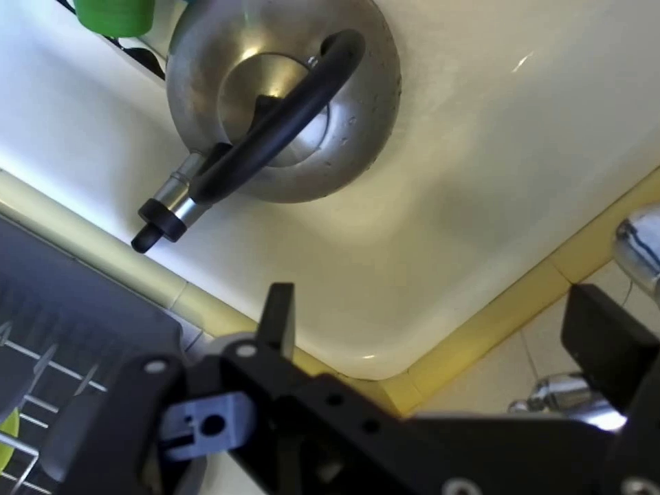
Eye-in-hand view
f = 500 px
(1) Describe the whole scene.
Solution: A silver kettle with a black handle sits in a white sink edged with yellow tiles, near a green object at the top. A rack with metal wires is at the lower left, and shiny chrome fixtures are at the right. Black gripper parts cover much of the bottom of the view.
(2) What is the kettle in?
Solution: A white sink.
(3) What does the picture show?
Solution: A wrist or gripper camera's view of a metal kettle in a white sink with yellow tile edging.
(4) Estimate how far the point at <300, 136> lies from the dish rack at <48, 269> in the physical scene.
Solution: About 19.9 cm.
